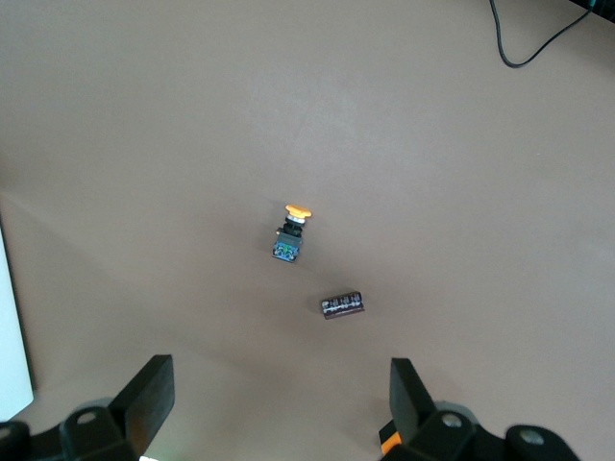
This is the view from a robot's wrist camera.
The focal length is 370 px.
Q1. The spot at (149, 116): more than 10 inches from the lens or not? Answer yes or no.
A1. Yes.

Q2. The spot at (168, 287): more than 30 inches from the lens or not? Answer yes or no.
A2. No.

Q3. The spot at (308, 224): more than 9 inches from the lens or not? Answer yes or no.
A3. Yes.

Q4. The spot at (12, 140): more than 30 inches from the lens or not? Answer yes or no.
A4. No.

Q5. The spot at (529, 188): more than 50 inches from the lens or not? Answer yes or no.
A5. No.

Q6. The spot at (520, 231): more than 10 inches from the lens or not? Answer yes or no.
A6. Yes.

